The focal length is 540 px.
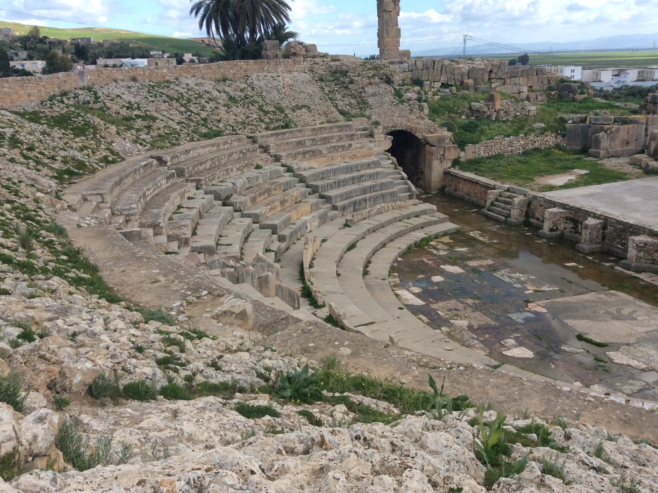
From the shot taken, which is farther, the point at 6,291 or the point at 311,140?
the point at 311,140

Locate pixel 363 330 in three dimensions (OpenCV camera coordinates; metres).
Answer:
(0.55, 1.33, 8.63)

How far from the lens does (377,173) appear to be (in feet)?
57.5

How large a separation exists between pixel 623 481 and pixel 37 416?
12.5 feet

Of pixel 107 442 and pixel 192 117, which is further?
pixel 192 117

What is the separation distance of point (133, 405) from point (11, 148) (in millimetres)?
8654

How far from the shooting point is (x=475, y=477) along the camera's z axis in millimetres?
3586

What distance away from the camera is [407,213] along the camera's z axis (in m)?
16.0

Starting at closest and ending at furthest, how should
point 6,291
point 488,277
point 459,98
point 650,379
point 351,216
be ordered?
point 6,291, point 650,379, point 488,277, point 351,216, point 459,98

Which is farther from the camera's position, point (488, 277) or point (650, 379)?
point (488, 277)

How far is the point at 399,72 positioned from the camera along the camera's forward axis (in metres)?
22.5

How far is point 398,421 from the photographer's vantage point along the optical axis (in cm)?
437

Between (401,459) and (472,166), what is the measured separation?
1808 centimetres

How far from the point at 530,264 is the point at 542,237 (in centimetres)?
235

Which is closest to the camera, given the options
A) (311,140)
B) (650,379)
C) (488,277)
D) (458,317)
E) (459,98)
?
(650,379)

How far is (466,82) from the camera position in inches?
913

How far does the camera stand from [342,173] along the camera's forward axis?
683 inches

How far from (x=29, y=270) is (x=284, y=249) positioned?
6.80m

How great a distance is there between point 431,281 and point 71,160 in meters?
8.29

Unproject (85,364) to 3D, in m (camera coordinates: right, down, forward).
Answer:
(-1.82, 0.88, 4.09)

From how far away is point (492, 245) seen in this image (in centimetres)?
1456

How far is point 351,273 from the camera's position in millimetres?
11987

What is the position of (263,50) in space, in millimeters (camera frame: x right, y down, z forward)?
(-2759, -8219, 22887)
